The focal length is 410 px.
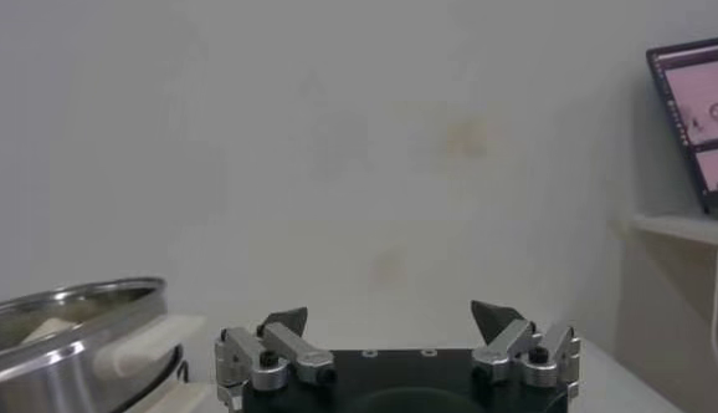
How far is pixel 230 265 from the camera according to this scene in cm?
65.5

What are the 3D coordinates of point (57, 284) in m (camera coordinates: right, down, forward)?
(-0.489, 0.126, 0.670)

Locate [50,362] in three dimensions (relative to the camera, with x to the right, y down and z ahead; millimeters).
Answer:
(-205, 103, 272)

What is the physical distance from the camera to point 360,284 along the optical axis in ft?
2.16

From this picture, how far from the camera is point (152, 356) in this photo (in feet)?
0.98

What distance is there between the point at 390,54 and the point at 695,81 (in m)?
0.47

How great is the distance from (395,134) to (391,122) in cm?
2.0

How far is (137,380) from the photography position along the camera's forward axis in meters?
0.32

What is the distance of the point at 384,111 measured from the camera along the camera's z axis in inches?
25.37

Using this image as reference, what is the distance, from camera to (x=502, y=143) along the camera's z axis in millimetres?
651

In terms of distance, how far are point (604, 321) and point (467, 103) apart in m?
0.43

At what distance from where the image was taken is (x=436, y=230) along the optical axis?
0.66 meters

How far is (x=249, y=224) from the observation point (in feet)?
2.14

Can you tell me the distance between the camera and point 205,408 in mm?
586

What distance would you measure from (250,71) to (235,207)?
0.688ft

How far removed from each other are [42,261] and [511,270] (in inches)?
30.02

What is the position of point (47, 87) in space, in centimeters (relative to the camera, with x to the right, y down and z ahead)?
(-47.5, -18.1, 63.9)

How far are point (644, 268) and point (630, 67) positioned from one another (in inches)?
13.00
